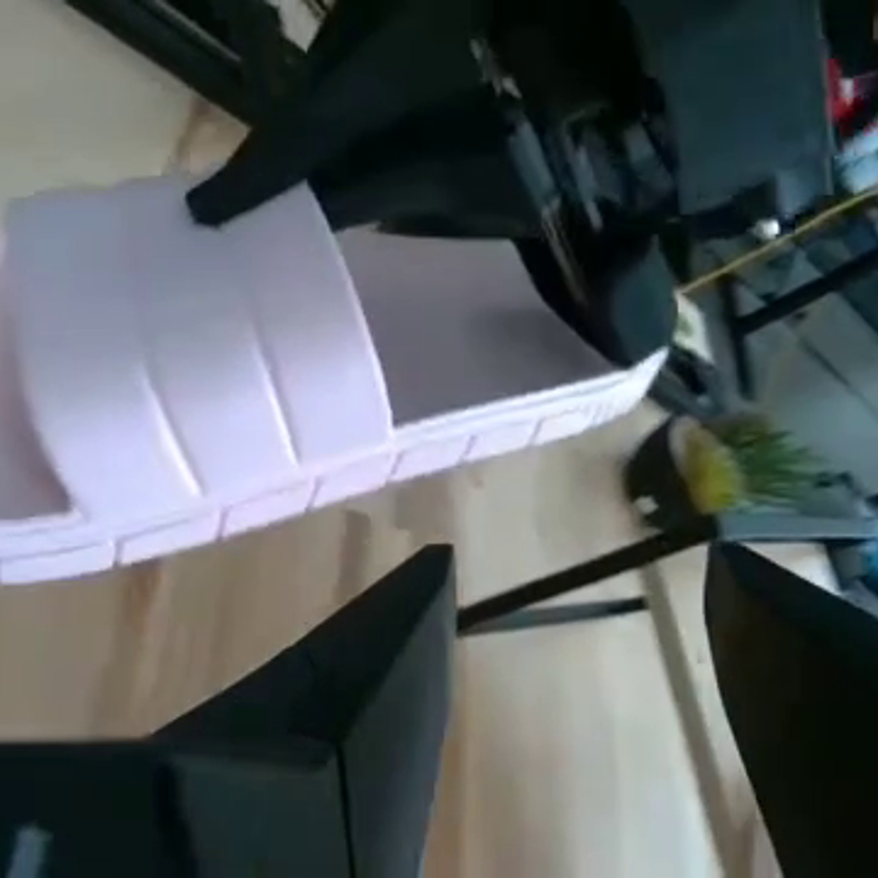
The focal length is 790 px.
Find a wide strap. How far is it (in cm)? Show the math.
Location: (201, 376)
Edges: (21, 370), (355, 299)
Apparent size = √((355 − 21)² + (370 − 299)²) = 341 px
Real size ≈ 7.2 cm
Depth = focal length × real size / apparent size = 790 × 7.2 / 341 = 16.7 cm
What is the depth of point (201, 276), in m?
0.18
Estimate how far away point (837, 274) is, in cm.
329.1
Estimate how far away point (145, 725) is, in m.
0.30
